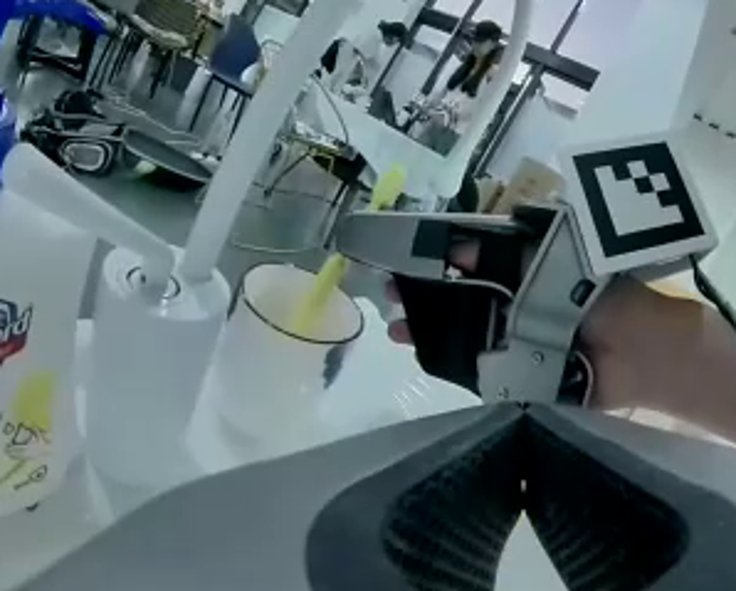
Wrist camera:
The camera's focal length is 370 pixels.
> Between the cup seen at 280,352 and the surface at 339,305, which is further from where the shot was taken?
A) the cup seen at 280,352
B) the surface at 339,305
B
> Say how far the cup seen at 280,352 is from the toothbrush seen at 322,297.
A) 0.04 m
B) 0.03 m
A
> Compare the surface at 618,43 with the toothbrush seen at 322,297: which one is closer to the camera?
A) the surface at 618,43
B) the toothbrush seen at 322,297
B
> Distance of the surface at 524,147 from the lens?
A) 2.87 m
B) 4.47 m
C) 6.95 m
B
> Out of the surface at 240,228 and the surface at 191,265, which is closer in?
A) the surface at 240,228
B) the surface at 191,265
B
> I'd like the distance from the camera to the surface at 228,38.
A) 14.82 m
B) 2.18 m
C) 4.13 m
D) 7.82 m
B
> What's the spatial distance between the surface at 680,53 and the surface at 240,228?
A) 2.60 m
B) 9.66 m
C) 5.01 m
C
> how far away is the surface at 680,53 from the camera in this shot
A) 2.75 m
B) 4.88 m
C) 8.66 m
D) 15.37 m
A
